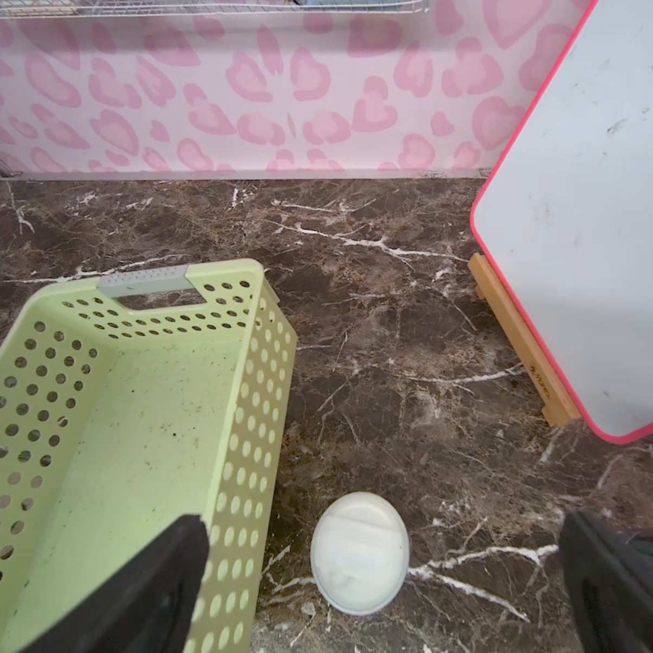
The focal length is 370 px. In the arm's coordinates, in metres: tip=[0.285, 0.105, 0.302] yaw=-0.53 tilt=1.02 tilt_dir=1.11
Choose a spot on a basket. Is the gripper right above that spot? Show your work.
Basket: pixel (119, 427)
Where the gripper would land: (406, 556)
Offset right in the image ≈ -0.244 m
Offset up in the image ≈ 0.086 m
Image right, in the arm's axes = (cos(yaw), sin(yaw)) = (cos(-0.53), sin(-0.53)) = (0.863, -0.506)
Image up, in the arm's axes = (-sin(yaw), cos(yaw)) = (0.506, 0.863)
Move = offset right × image right + offset up × image up = -0.244 × (0.863, -0.506) + 0.086 × (0.506, 0.863) = (-0.167, 0.198) m
Target = tip + move = (0.285, 0.105) + (-0.167, 0.198) = (0.118, 0.303) m
Distance to move = √((-0.167)² + 0.198²) = 0.259 m
Lined up (within 0.02 m)? 0.259 ≥ 0.02, so no
